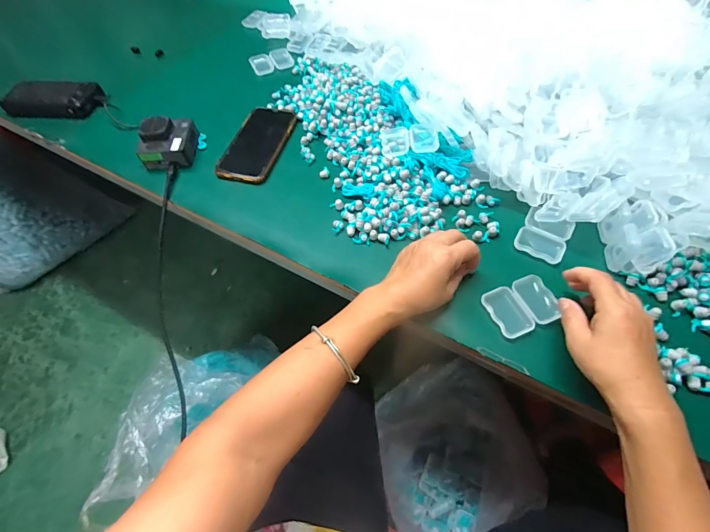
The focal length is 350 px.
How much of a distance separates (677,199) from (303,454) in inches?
23.44

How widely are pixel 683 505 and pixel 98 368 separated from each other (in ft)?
4.34

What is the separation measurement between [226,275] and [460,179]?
100.7 cm

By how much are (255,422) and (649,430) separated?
0.30 m

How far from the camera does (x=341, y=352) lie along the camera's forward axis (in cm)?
32.4

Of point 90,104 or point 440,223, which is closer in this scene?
point 440,223

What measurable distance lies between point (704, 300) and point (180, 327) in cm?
124.5

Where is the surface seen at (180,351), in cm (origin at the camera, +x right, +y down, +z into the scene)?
(-55.2, 27.0, 112.1)

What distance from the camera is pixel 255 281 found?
4.084ft

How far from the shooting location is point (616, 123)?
18.94 inches

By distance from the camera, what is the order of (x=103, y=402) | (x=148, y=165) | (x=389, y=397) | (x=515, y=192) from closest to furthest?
(x=515, y=192) → (x=148, y=165) → (x=389, y=397) → (x=103, y=402)

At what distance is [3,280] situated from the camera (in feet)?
3.83

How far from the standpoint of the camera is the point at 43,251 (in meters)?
1.13

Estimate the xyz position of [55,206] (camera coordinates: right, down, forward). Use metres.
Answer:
(-0.975, -0.196, 1.155)

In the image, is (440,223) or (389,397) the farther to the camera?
(389,397)

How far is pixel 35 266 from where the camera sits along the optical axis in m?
1.18

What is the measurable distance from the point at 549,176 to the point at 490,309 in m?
0.22

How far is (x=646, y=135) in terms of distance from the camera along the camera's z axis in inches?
18.25

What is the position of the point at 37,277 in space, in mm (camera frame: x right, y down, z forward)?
(-1093, 40, 1218)

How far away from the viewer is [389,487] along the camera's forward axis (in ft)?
2.23

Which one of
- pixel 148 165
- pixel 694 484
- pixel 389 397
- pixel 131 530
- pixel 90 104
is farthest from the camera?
pixel 389 397

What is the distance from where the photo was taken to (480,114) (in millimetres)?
502

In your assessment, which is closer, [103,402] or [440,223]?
[440,223]
